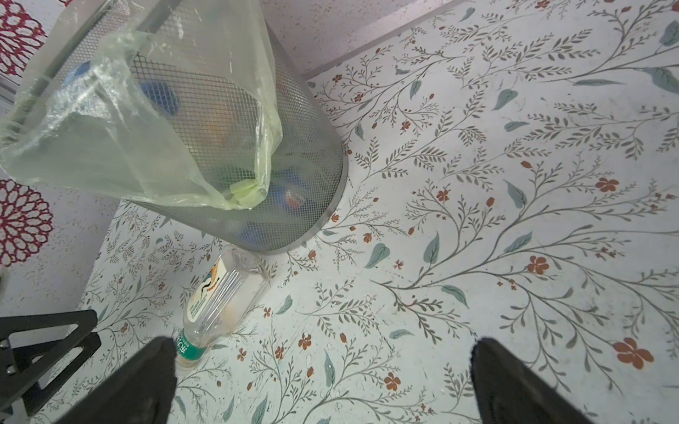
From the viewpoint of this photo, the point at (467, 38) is 17 inches away.
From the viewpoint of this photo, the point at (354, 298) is 14 inches away.
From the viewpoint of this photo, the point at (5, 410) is 10 inches away.
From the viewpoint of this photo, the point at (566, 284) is 11 inches away.
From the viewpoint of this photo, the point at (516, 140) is 13 inches away.
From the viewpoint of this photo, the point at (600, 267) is 10 inches away.
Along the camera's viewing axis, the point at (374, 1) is 20 inches out.
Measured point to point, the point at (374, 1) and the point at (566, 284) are 19 inches apart.
